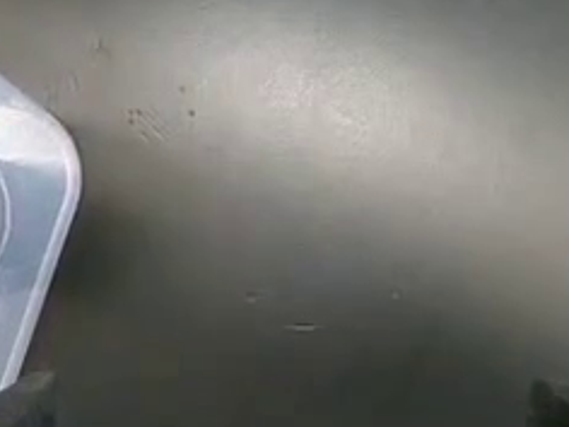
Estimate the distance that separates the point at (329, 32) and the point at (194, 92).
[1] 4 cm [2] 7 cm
1

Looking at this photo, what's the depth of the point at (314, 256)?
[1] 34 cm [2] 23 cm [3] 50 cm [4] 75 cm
2

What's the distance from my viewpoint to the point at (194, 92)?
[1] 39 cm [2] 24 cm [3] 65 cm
2

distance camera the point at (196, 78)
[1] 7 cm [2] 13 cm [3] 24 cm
3

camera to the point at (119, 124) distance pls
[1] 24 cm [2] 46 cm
1

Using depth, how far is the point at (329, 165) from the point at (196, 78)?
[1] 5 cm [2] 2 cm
1

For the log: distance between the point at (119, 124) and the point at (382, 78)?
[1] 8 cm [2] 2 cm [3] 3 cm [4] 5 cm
1

